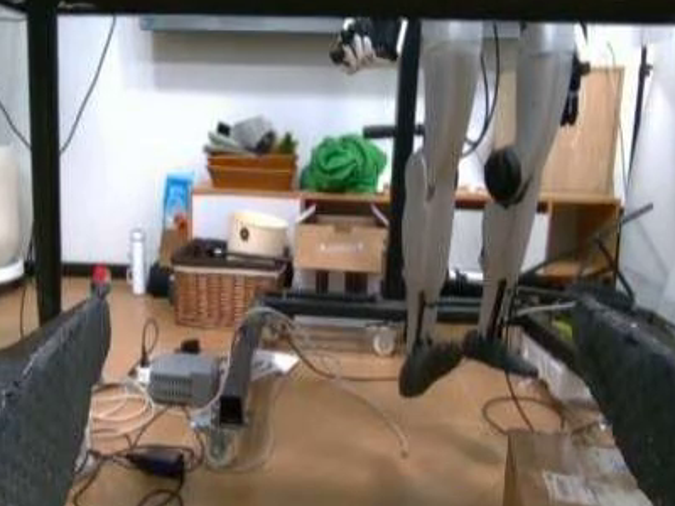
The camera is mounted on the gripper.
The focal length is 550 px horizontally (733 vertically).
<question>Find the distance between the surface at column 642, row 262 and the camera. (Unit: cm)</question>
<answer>223.1 cm</answer>
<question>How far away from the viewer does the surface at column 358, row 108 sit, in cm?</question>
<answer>257.4 cm</answer>
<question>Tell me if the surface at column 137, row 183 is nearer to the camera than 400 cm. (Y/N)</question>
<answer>Y</answer>
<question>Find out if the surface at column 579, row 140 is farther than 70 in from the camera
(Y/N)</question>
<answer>Y</answer>
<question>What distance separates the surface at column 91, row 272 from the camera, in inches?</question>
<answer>101.4 in</answer>
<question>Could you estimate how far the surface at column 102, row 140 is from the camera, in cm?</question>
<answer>253.0 cm</answer>
